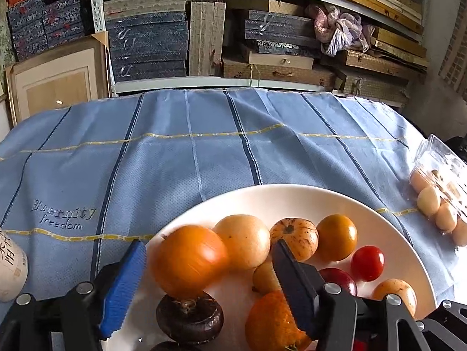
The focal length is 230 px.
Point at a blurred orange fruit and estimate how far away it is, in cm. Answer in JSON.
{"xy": [188, 260], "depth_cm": 12.0}
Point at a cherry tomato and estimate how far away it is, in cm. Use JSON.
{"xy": [368, 262], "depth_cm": 14.0}
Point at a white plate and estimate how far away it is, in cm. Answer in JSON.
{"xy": [283, 191], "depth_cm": 18.7}
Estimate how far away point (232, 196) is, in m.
0.181
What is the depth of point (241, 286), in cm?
15.6
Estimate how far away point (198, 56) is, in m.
0.994
